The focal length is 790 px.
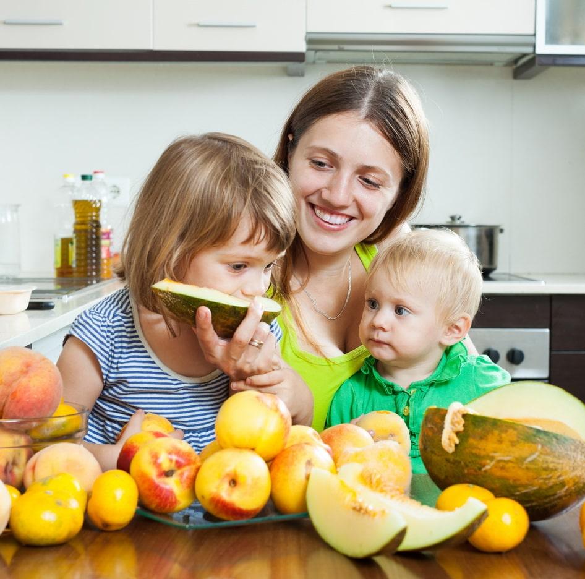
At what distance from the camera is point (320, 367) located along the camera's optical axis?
1523mm

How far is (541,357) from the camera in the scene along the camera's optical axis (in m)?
2.72

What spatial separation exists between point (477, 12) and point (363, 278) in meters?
1.47

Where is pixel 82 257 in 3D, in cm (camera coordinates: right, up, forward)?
(-79, 12, 297)

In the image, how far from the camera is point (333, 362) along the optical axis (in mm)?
1523

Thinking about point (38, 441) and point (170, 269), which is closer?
point (38, 441)

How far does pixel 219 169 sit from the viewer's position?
44.6 inches

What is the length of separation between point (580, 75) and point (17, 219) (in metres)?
2.38

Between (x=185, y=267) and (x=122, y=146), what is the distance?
2.23 meters

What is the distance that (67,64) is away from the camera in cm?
318

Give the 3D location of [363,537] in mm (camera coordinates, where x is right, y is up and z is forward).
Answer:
(54, -188, 598)

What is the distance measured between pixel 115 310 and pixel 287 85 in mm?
2163

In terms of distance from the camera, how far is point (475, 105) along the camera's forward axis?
3.25 m

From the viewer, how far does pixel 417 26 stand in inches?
109

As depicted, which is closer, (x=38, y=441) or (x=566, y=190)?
(x=38, y=441)

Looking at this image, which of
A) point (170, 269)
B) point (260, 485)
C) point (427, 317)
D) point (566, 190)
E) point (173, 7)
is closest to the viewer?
point (260, 485)

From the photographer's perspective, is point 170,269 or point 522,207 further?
point 522,207

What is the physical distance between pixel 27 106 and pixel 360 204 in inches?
83.6

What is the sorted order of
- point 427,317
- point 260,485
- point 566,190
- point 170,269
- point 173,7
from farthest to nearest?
point 566,190 → point 173,7 → point 427,317 → point 170,269 → point 260,485

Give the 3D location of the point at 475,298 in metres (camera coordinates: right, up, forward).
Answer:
(0.34, -0.02, 1.48)

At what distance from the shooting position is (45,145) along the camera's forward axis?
324cm

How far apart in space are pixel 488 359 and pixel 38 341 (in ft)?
3.58

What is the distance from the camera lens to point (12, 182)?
128 inches
